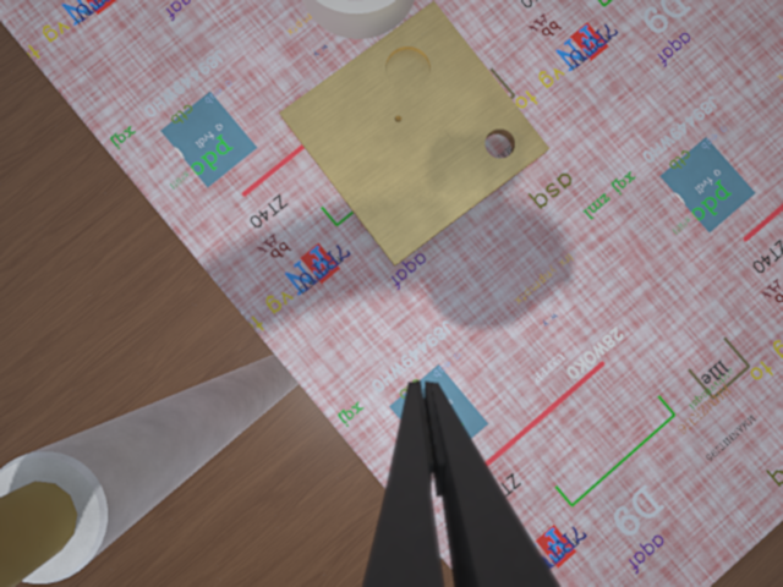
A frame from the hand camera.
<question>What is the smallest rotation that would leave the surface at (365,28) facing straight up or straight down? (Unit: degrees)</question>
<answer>90</answer>
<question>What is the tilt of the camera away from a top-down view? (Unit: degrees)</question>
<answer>2</answer>
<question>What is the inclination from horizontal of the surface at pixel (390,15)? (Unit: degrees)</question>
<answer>90</answer>
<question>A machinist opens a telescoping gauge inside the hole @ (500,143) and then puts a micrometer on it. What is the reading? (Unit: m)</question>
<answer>0.023</answer>
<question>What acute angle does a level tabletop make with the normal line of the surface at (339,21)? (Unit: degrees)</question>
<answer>0</answer>
